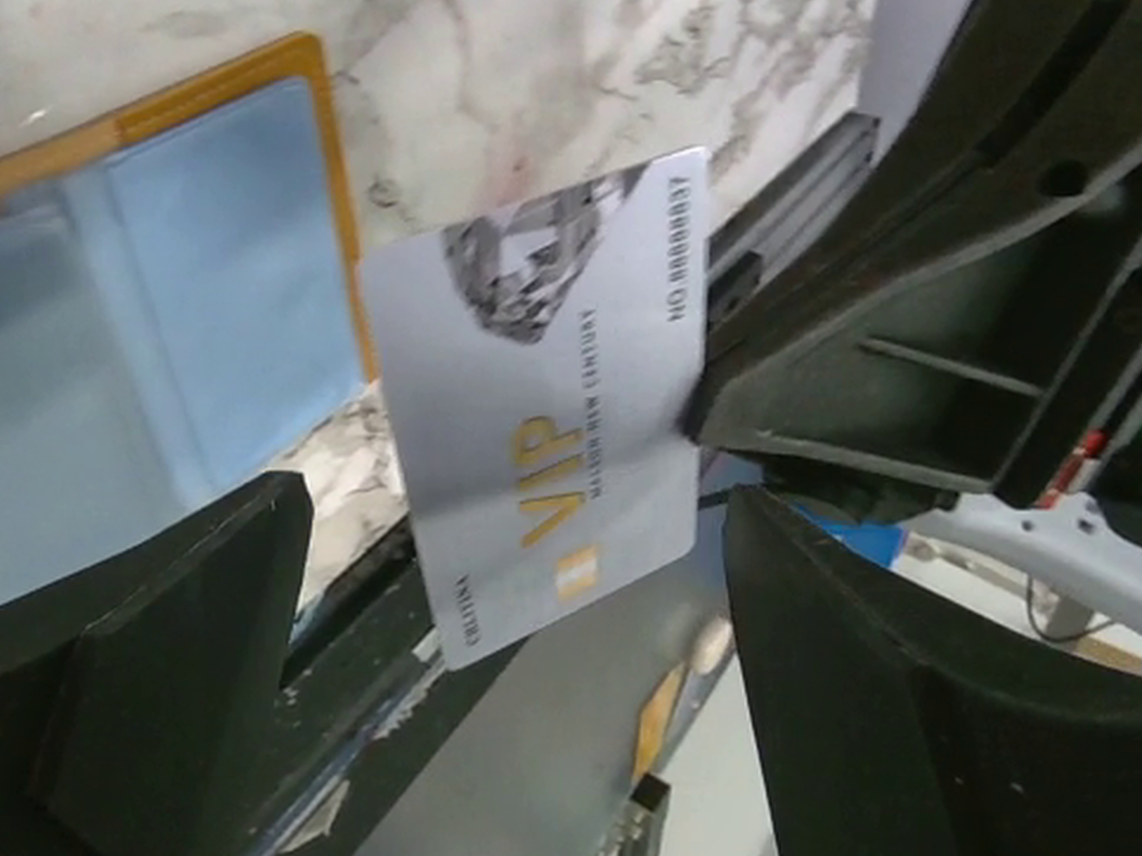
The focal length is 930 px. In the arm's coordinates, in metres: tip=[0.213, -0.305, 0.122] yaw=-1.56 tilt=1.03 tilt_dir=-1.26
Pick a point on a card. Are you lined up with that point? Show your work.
Card: pixel (535, 329)
Spot straight below the gripper: (505, 506)
Offset right in the image: about 0.003 m
Offset up in the image: about 0.033 m
Image right, in the arm's axes = (cos(yaw), sin(yaw)) = (cos(-1.56), sin(-1.56)) = (0.011, -1.000)
Image up, in the arm's axes = (-sin(yaw), cos(yaw)) = (1.000, 0.011)
Move = offset right * image right + offset up * image up = 0.003 * (0.011, -1.000) + 0.033 * (1.000, 0.011) = (0.033, -0.003) m
Target = tip + move = (0.213, -0.305) + (0.033, -0.003) = (0.246, -0.308) m
Length of the move = sqrt(0.033^2 + (-0.003)^2) = 0.033 m
Lined up (within 0.02 m)? 0.033 >= 0.02, so no
